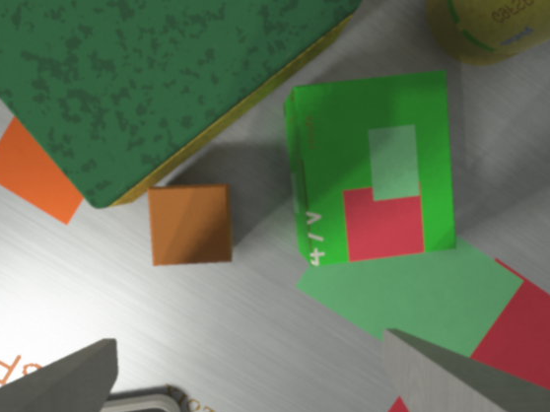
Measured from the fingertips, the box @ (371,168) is 7.3 cm away.
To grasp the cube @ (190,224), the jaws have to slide left.
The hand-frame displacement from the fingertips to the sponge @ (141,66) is 3.5 cm to the left, 9.0 cm up and 0.8 cm forward.
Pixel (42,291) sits 9.9 cm from the gripper's fingertips.
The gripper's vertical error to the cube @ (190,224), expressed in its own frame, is 3.9 cm up.
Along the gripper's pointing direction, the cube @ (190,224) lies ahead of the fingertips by 1.7 cm.
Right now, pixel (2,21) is 12.8 cm from the gripper tips.
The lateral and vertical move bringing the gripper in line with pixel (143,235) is 4.6 cm to the left and 3.2 cm up.
